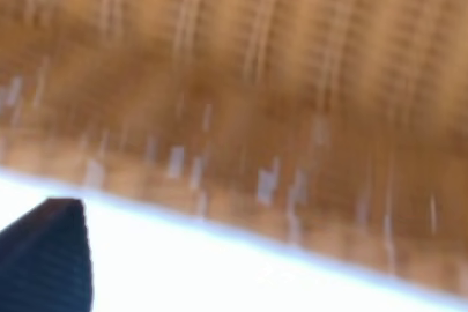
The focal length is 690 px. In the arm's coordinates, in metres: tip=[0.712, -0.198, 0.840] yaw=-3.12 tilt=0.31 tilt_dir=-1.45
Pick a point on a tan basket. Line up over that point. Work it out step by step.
Tan basket: pixel (394, 71)
Where the gripper would land: (353, 123)
Offset right in the image ≈ 0.013 m
Offset up in the image ≈ 0.015 m
Image right, in the arm's axes = (cos(yaw), sin(yaw)) = (cos(-3.12), sin(-3.12)) = (-1.000, -0.022)
Image up, in the arm's axes = (-sin(yaw), cos(yaw)) = (0.022, -1.000)
Move = offset right * image right + offset up * image up = 0.013 * (-1.000, -0.022) + 0.015 * (0.022, -1.000) = (-0.013, -0.015) m
New position = tip + move = (0.712, -0.198) + (-0.013, -0.015) = (0.699, -0.213) m
Distance to move = sqrt((-0.013)^2 + (-0.015)^2) = 0.01985 m
Lined up to begin with (within 0.02 m)? 0.01985 < 0.02, so yes
